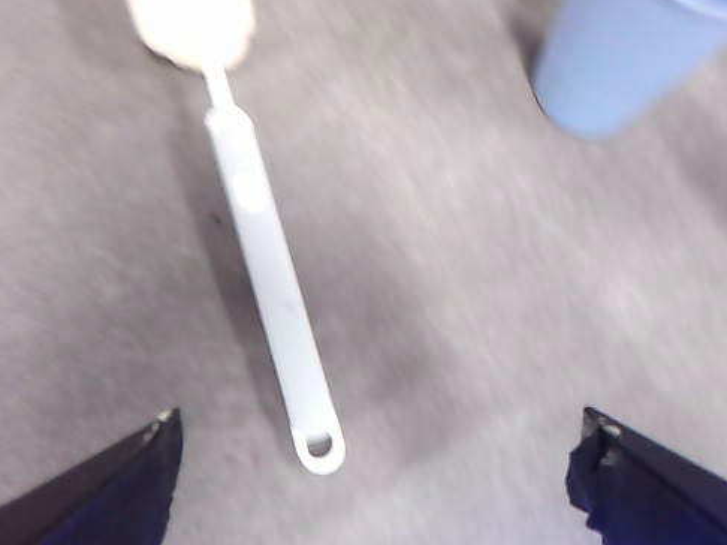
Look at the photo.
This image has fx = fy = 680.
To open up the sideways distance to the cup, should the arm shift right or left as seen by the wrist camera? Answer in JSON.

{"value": "left"}

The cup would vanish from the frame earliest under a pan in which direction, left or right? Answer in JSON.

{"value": "left"}

